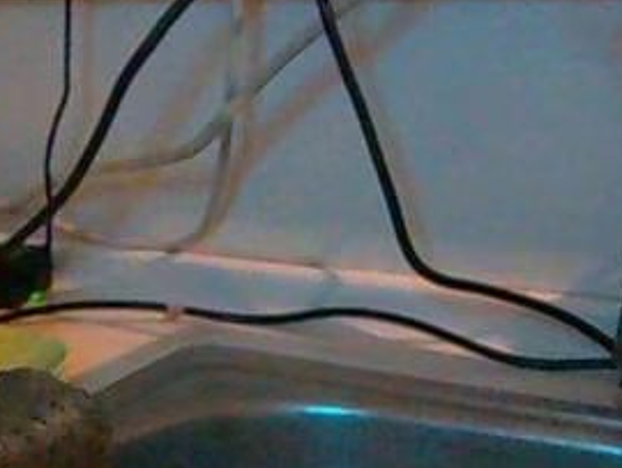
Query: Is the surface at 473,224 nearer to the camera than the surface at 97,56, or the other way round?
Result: surface at 473,224
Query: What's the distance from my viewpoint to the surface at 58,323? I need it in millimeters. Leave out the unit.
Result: 572
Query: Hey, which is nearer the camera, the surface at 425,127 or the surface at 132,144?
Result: surface at 425,127
